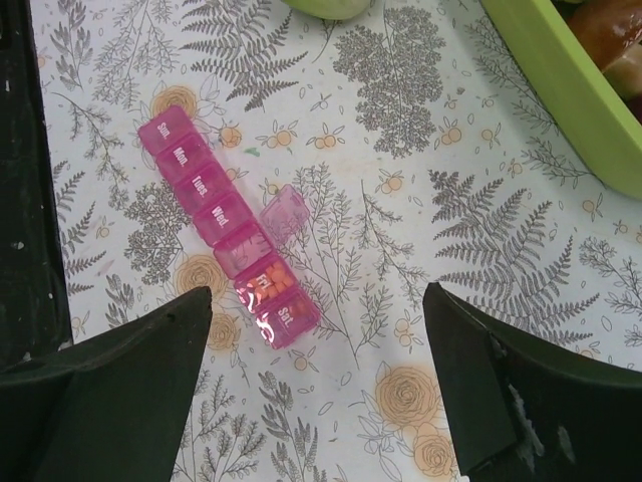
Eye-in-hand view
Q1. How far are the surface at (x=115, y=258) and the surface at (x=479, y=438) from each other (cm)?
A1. 29.3

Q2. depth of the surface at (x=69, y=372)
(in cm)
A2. 7.1

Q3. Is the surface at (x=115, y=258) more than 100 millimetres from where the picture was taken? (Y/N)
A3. Y.

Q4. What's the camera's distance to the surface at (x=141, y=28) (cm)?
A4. 34.3

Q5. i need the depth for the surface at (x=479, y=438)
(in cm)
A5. 9.8

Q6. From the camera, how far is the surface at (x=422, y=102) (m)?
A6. 0.307

